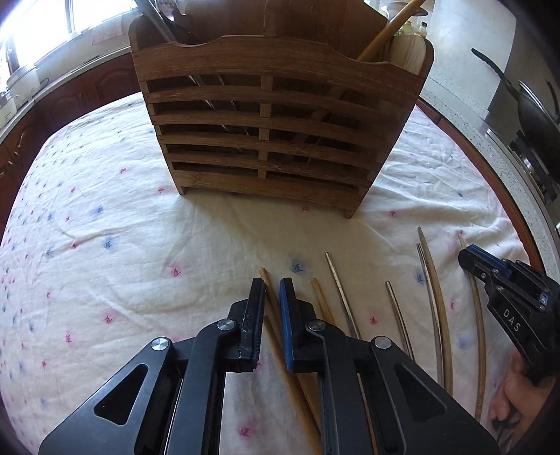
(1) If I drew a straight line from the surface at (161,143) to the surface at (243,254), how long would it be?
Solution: roughly 9.1 cm
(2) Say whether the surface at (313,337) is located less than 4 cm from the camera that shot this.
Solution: no
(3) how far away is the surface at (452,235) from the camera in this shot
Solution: roughly 15.8 cm
